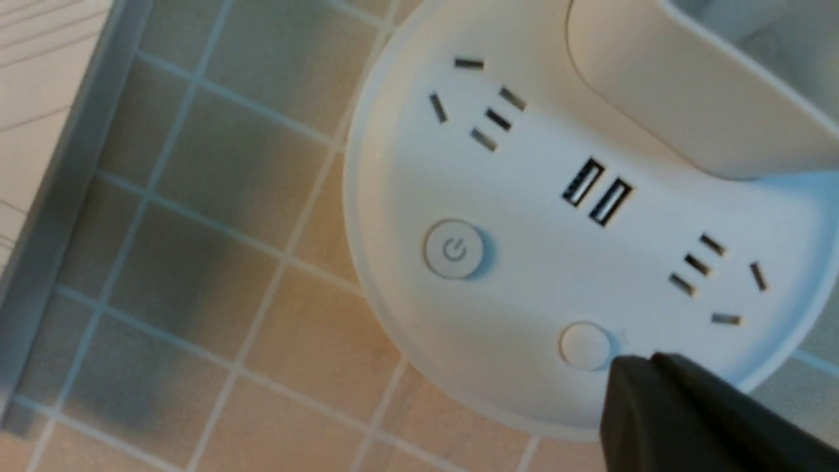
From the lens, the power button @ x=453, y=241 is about 154 mm away.
